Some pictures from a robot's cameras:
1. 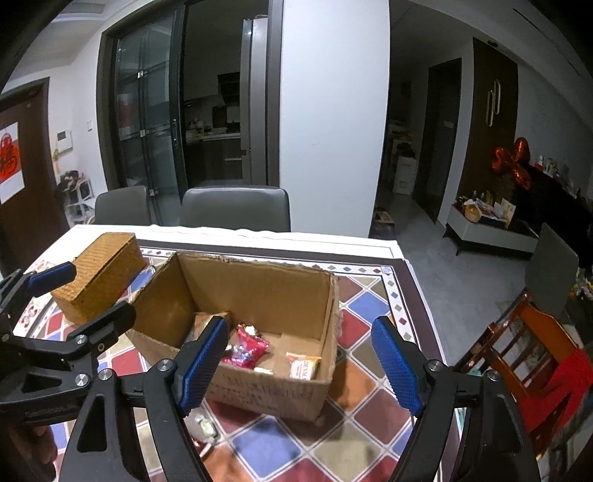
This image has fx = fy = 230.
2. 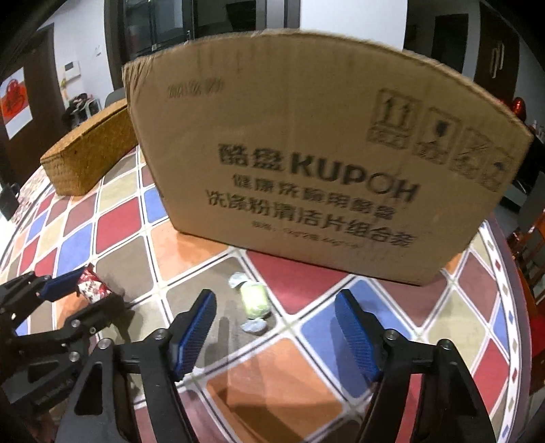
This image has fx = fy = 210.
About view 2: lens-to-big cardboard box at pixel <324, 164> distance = 92 mm.
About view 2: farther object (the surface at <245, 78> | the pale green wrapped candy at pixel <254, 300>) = The pale green wrapped candy at pixel <254, 300>.
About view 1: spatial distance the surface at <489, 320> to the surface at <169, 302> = 1912 mm.
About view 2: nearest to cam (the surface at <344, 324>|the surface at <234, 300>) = The surface at <344, 324>.
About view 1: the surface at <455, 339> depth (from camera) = 1137 mm.
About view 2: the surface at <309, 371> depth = 115 mm.
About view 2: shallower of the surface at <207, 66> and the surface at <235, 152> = The surface at <207, 66>.
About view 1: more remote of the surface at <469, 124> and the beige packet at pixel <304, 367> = The surface at <469, 124>.
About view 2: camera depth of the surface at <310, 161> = 93 mm.
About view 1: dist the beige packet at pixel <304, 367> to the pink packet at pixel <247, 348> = 89 mm.
